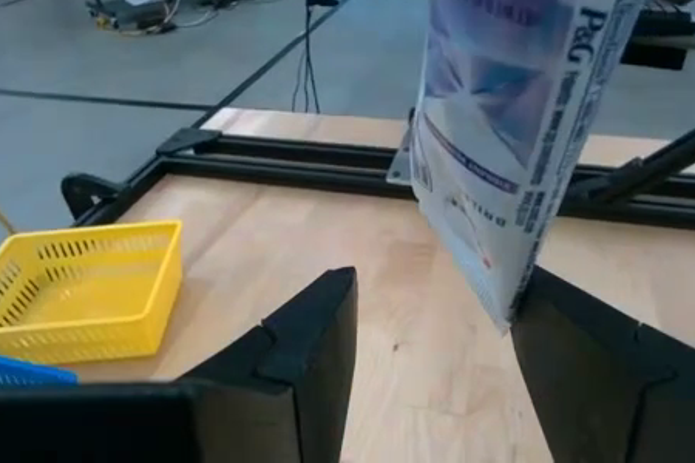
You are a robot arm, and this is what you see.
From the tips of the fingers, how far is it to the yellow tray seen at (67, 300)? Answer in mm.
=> 444
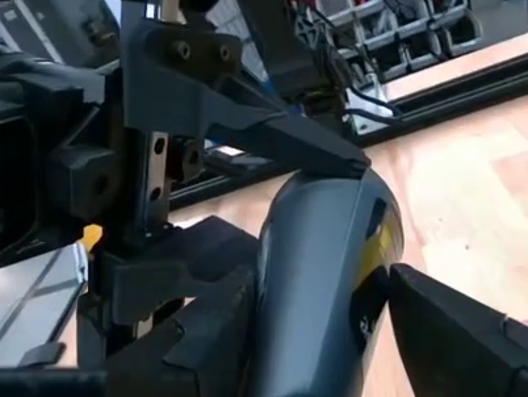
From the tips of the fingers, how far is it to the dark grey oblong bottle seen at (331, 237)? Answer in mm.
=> 12
